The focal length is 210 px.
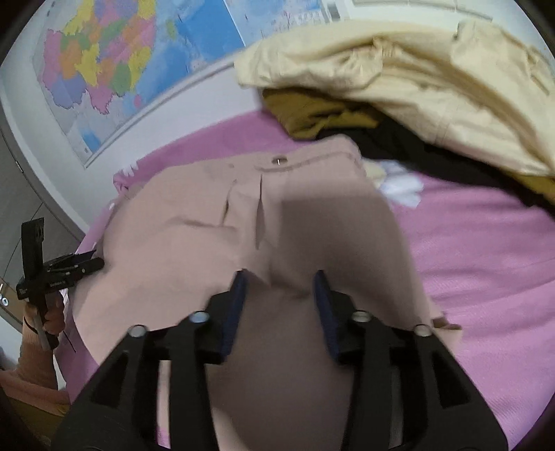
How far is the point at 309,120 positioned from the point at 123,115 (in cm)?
48.7

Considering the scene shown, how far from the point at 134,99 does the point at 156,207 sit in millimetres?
379

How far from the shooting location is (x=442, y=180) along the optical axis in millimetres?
160

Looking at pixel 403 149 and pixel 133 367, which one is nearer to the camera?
pixel 133 367

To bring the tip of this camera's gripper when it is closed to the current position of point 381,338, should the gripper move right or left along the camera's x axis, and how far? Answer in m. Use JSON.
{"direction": "right", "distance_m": 0.037}

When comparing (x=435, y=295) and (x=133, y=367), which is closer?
(x=133, y=367)

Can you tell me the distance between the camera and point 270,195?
0.553ft

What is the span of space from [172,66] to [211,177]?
0.30 metres

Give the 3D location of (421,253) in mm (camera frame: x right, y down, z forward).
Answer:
(106, 21, 131)

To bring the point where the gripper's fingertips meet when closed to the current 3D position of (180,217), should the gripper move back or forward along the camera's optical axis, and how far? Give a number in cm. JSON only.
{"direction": "forward", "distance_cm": 5.7}

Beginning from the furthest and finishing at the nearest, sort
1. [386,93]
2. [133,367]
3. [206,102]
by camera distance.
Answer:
[206,102], [386,93], [133,367]

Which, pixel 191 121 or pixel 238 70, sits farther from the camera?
pixel 191 121

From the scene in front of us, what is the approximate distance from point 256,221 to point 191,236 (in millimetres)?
56

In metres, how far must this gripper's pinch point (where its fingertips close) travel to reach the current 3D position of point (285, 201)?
0.06

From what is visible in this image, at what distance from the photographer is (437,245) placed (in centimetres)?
12.8

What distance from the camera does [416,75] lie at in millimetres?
135

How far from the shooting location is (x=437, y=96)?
122 mm

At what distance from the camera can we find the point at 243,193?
0.604 feet

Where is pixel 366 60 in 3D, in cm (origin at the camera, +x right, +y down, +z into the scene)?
(9.4, -17.1, 16.0)

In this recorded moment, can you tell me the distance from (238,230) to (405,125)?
0.589ft

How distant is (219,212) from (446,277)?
0.19m

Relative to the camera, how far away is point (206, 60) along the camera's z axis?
0.28 m

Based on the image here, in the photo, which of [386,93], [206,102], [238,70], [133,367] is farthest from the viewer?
[206,102]

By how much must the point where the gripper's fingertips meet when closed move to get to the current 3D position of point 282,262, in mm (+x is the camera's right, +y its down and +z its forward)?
(2, -12, 4)

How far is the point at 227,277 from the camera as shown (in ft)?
0.45

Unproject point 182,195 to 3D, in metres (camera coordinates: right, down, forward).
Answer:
(-0.098, -0.030, 0.206)

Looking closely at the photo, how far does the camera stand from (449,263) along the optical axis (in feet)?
0.38
